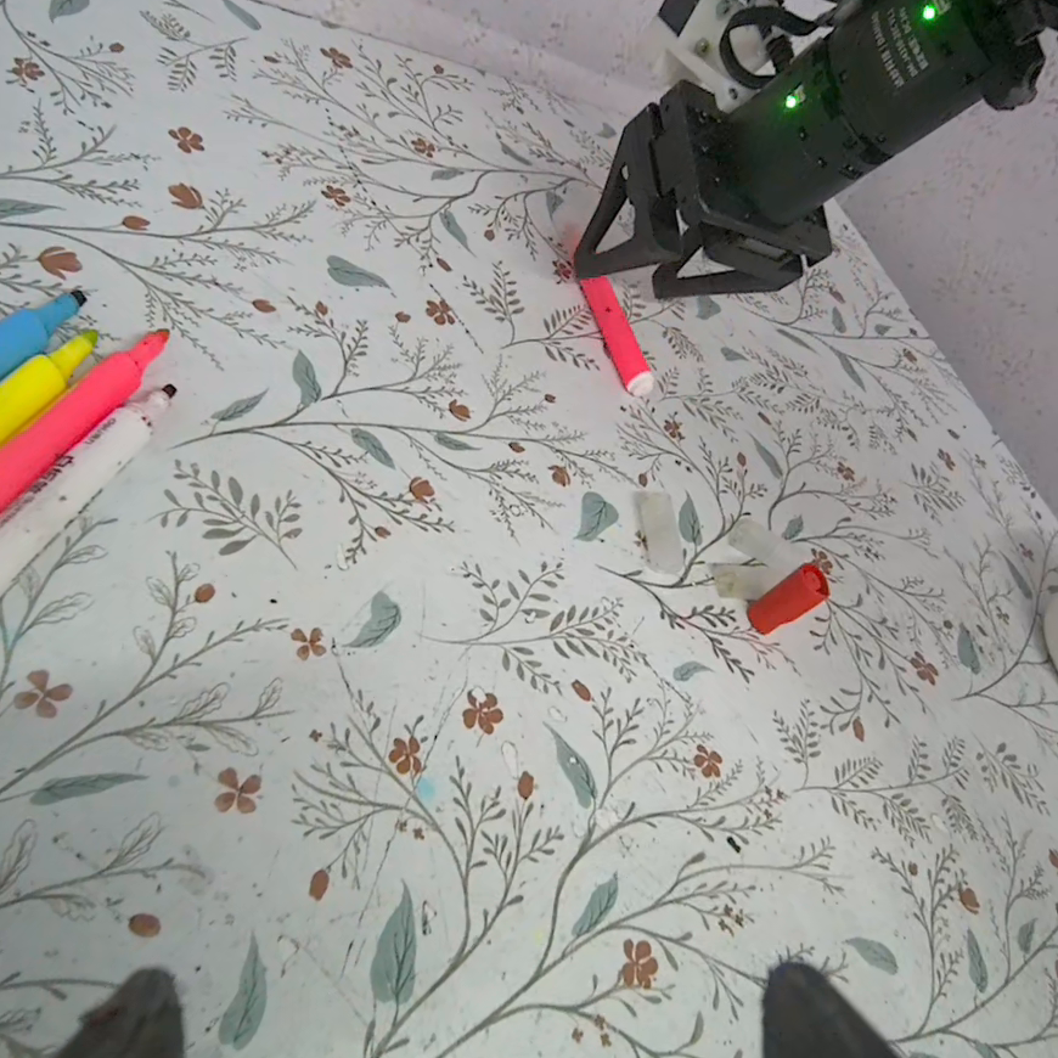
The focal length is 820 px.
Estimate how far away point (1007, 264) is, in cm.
69.9
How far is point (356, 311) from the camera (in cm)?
38.6
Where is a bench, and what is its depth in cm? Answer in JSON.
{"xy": [518, 833], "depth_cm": 28.6}
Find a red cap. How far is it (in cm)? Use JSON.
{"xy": [786, 598], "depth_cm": 38.4}
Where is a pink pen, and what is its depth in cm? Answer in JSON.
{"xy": [614, 337], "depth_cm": 46.1}
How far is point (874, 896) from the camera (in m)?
0.345
